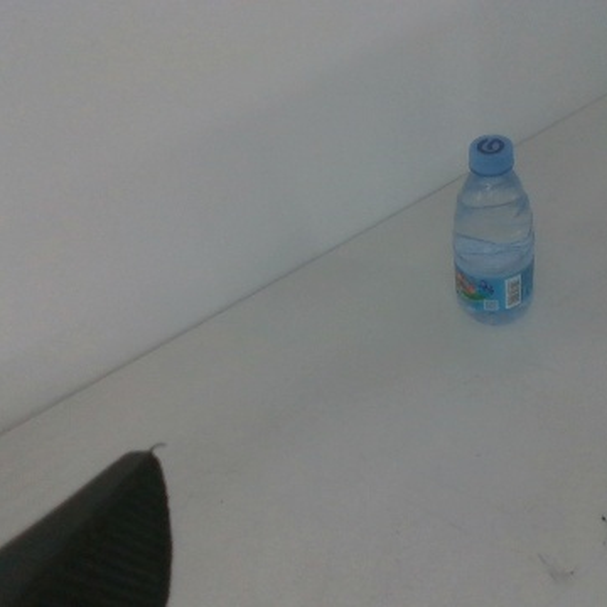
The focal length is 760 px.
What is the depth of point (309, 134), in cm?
64.9
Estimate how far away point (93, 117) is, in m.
0.53
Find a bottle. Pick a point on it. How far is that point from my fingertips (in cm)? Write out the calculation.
Where the fingertips would meet: pixel (408, 491), depth ≈ 11.9 cm
Bottle: pixel (494, 216), depth ≈ 56.1 cm
Forward = object depth - fingertip depth = 56.1 - 11.9 = 44.2 cm
Right of the fingertips ≈ 7.8 cm
Down from the fingertips ≈ -9.6 cm
Total distance = √(forward² + right² + down²) = √(44.2² + 7.8² + (-9.6)²) = 45.9 cm
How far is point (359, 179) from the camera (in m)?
0.71
